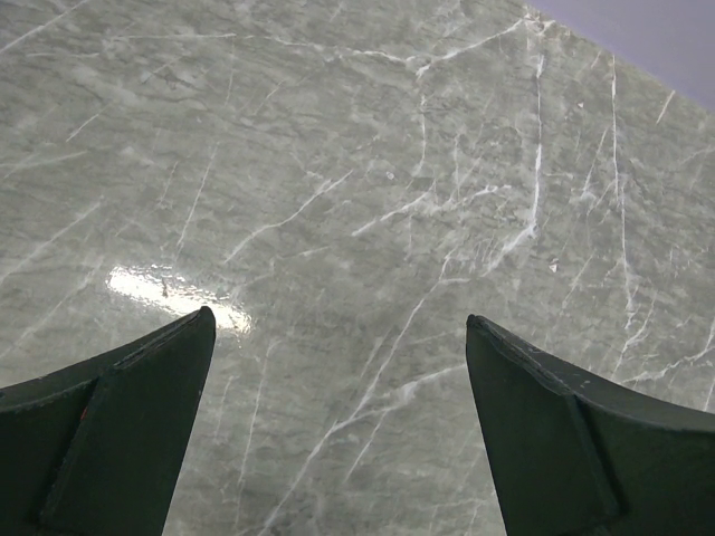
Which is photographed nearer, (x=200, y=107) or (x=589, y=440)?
(x=589, y=440)

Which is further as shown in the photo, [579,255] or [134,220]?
[579,255]

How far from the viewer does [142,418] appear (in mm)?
100

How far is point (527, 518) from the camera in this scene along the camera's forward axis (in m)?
0.095

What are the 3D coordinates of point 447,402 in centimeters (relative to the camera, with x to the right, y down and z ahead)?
(7.3, 10.5, 34.7)

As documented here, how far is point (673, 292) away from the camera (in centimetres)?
44.7

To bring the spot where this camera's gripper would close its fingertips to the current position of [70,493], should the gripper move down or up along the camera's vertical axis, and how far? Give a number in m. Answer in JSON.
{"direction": "down", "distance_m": 0.022}

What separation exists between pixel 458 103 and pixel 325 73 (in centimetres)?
13.1

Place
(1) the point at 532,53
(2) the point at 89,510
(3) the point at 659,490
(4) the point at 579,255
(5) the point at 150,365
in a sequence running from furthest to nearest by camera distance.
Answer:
(1) the point at 532,53 → (4) the point at 579,255 → (5) the point at 150,365 → (2) the point at 89,510 → (3) the point at 659,490

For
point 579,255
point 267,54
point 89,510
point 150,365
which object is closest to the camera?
point 89,510

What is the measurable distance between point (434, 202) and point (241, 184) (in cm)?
16.4

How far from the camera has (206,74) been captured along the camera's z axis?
0.349 meters

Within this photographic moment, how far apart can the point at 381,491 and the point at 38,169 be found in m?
0.331

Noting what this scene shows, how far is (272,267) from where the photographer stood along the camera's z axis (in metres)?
0.330

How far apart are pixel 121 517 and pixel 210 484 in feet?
0.710

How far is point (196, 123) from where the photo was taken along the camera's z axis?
1.107ft

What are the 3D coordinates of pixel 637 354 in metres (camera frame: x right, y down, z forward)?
(0.270, 0.080, 0.415)

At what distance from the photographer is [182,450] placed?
12.2cm

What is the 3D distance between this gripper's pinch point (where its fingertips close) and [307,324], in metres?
0.183

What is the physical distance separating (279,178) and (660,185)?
1.373 feet

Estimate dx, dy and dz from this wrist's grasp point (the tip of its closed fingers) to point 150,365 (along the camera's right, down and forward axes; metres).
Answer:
(-0.043, 0.005, -0.046)

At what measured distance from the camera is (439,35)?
43.2 centimetres

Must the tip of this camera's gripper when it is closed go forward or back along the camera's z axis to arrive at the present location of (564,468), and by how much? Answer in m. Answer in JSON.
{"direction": "back", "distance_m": 0.070}

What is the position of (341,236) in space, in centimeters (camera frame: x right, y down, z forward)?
(-1.2, -2.8, 35.2)

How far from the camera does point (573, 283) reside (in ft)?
1.349

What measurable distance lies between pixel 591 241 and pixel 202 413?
38.4cm
